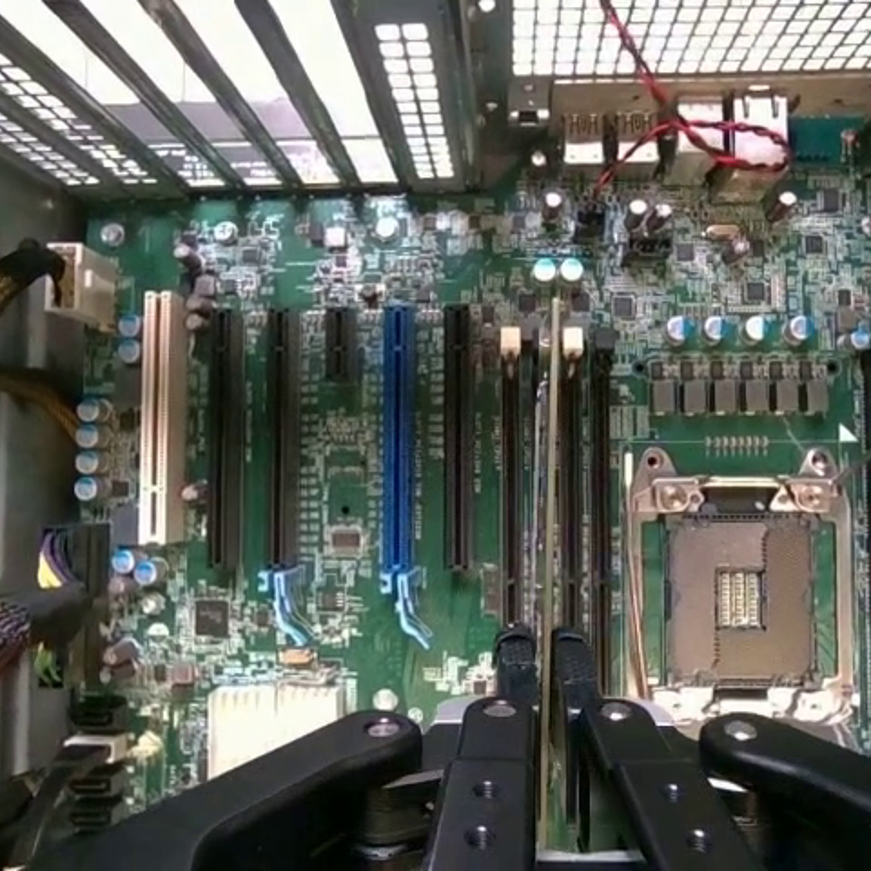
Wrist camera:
**Left or right: which way does the square chip socket travel to reach the green board at (354, 508) in this shot?**
left

**Is the square chip socket thinner than 0.11 m across? Yes or no?**
yes

